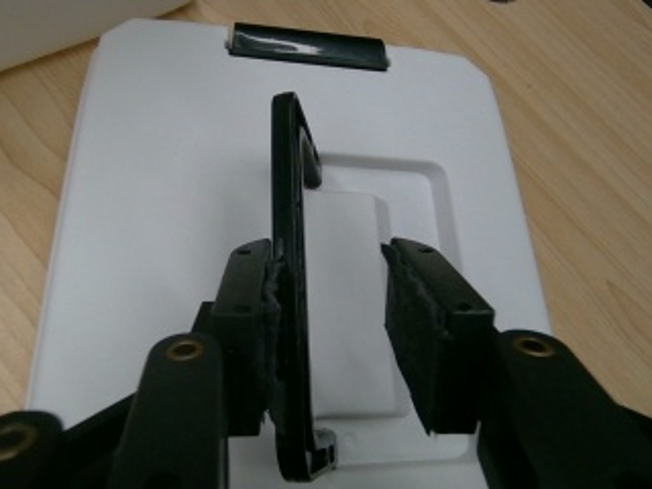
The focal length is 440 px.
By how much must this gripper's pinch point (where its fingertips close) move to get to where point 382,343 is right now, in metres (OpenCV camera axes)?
(0.018, 0.027, 0.037)

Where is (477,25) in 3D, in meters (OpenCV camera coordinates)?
(0.087, -0.126, 0.261)

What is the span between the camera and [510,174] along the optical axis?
191mm

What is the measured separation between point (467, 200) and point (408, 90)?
5.5cm

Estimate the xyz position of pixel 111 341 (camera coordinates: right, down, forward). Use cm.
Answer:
(-6.6, 3.0, 13.1)

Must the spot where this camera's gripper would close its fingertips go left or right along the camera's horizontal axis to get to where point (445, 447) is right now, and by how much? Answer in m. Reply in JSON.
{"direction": "right", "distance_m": 0.038}

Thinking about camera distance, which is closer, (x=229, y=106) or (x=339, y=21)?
(x=229, y=106)

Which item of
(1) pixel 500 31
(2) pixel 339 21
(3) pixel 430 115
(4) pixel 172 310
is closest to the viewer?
(4) pixel 172 310

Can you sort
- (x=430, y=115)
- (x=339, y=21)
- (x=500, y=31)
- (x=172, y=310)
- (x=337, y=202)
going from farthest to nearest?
(x=500, y=31) > (x=339, y=21) > (x=430, y=115) > (x=337, y=202) > (x=172, y=310)

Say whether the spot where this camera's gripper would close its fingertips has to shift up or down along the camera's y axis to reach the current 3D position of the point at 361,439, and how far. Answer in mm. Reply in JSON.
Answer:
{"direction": "down", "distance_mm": 55}

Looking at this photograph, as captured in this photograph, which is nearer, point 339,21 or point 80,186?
point 80,186

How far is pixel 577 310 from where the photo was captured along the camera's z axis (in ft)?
0.68

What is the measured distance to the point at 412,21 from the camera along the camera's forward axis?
0.821 ft

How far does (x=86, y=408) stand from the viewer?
123 millimetres

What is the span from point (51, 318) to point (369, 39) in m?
0.17

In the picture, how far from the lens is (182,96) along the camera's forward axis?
0.549ft

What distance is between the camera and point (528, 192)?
0.23 meters

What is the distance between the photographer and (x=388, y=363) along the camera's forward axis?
0.15 metres

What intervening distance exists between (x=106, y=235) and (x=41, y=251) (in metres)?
0.04

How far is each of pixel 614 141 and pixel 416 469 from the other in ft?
0.70

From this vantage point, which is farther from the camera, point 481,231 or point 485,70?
point 485,70

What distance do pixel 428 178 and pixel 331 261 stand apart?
0.06 meters

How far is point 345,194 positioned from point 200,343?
0.359ft

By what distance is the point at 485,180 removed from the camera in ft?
0.61

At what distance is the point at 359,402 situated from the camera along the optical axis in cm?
14.4

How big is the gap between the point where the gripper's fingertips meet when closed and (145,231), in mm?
71

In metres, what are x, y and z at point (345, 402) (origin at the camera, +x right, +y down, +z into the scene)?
(0.006, 0.051, 0.142)
